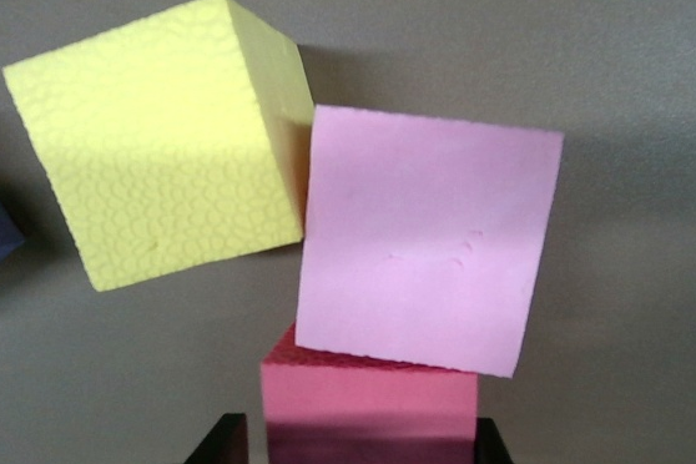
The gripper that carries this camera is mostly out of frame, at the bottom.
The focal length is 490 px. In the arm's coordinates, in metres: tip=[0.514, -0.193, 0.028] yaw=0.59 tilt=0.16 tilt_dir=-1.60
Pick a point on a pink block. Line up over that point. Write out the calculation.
Pink block: at (372, 437)
Where the gripper would land: (357, 449)
Offset right in the picture: about 0.009 m
Offset up in the picture: about 0.021 m
Picture right, in the arm's axes = (cos(yaw), sin(yaw)) = (cos(0.59), sin(0.59)) = (0.831, 0.556)
Picture up, in the arm's axes = (-sin(yaw), cos(yaw)) = (-0.556, 0.831)
Move = offset right * picture right + offset up * picture up = 0.009 * (0.831, 0.556) + 0.021 * (-0.556, 0.831) = (-0.004, 0.022) m
Goal = tip + move = (0.514, -0.193) + (-0.004, 0.022) = (0.510, -0.171) m
Length of the move = sqrt((-0.004)^2 + 0.022^2) = 0.022 m
Lined up before moving (within 0.02 m)? 0.022 >= 0.02, so no
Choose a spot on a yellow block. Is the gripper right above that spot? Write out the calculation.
Yellow block: at (169, 121)
Where the gripper would land: (357, 449)
Offset right in the picture: about -0.037 m
Offset up in the picture: about 0.107 m
Picture right, in the arm's axes = (cos(yaw), sin(yaw)) = (cos(0.59), sin(0.59)) = (0.831, 0.556)
Picture up, in the arm's axes = (-sin(yaw), cos(yaw)) = (-0.556, 0.831)
Move = offset right * picture right + offset up * picture up = -0.037 * (0.831, 0.556) + 0.107 * (-0.556, 0.831) = (-0.090, 0.068) m
Goal = tip + move = (0.514, -0.193) + (-0.090, 0.068) = (0.424, -0.125) m
Length of the move = sqrt((-0.090)^2 + 0.068^2) = 0.113 m
Lined up (within 0.02 m)? 0.113 >= 0.02, so no
